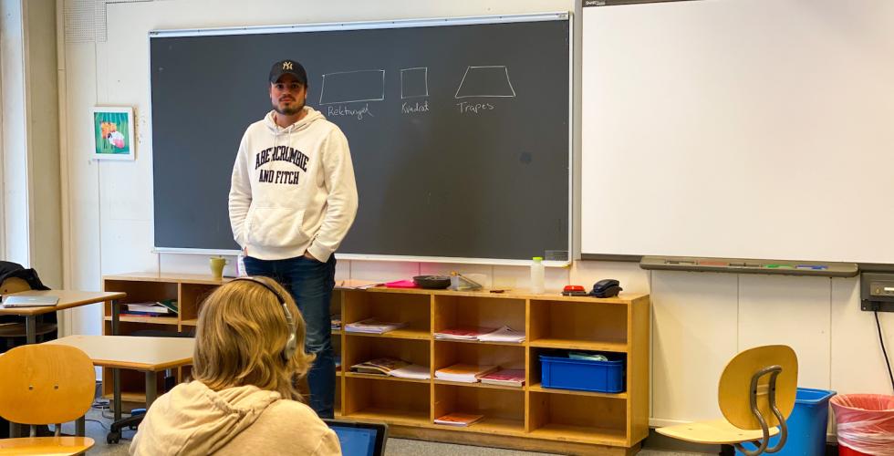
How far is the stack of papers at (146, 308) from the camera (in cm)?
512.1
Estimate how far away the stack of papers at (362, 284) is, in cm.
468.0
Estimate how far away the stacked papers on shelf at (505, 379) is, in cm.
439.5
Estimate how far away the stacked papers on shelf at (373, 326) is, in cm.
460.5
